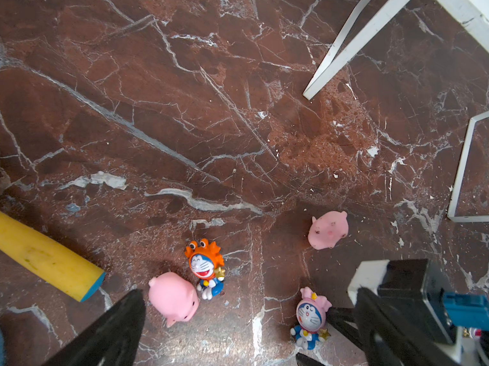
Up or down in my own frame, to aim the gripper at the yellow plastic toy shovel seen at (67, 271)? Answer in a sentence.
To aim directly at the yellow plastic toy shovel seen at (67, 271), the end effector must shift, in its own frame, down.
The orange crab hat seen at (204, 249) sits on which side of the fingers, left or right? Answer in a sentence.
In this image, the orange crab hat seen at (204, 249) sits on the gripper's left.
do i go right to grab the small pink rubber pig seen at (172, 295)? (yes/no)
No.
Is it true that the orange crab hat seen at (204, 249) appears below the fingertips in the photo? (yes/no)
No.
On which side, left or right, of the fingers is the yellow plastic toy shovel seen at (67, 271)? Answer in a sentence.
For alignment with the yellow plastic toy shovel seen at (67, 271), the direction of travel is left.
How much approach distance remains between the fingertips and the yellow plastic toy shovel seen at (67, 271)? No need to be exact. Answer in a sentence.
Projected onto the approach axis, the distance from the fingertips to the yellow plastic toy shovel seen at (67, 271) comes to 62 millimeters.
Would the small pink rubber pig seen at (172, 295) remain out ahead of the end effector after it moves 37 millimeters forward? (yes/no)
Yes.
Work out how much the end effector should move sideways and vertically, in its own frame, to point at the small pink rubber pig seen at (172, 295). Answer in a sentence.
To center the small pink rubber pig seen at (172, 295) on the tool axis, the gripper moves 65 millimeters left and 80 millimeters down.
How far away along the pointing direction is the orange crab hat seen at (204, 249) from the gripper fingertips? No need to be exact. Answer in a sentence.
Along where the gripper points, the separation between its tips and the orange crab hat seen at (204, 249) is 92 millimeters.
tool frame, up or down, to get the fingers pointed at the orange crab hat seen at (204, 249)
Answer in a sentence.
In the gripper frame, the vertical direction toward the orange crab hat seen at (204, 249) is down.
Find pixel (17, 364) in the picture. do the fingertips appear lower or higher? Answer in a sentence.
The fingertips are higher in the picture.
